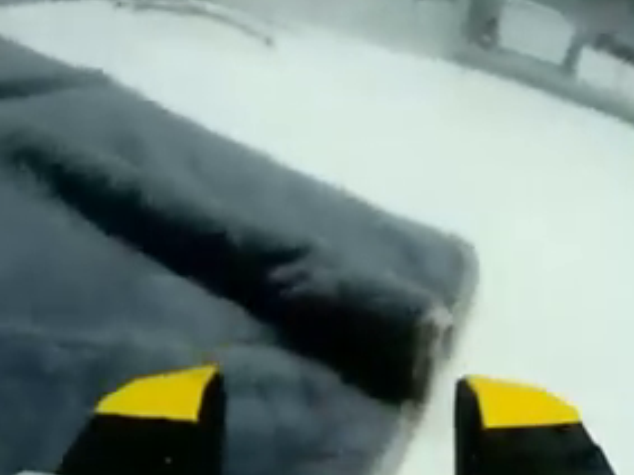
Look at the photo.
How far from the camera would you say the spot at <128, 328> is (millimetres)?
174 mm
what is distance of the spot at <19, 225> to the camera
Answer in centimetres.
20.6 cm
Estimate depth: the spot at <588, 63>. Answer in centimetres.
192.8 cm
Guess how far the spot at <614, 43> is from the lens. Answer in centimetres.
207.7 cm
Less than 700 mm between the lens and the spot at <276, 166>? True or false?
true
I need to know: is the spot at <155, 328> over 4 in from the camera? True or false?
true
